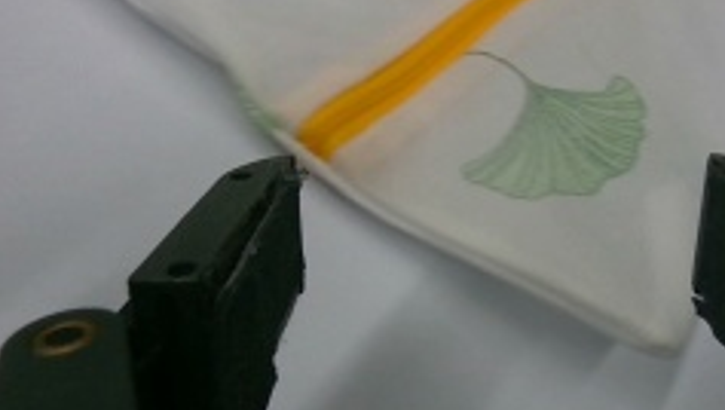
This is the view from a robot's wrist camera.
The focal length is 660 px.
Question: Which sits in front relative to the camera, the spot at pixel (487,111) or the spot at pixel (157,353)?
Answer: the spot at pixel (157,353)

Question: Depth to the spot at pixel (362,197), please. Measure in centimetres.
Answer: 15.1 centimetres

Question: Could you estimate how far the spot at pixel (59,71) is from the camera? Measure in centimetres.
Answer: 17.1 centimetres

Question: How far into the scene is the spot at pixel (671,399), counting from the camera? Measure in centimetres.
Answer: 13.6 centimetres

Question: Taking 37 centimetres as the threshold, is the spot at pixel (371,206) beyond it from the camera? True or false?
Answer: false

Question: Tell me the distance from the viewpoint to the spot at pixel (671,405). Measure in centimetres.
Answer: 13.5 centimetres

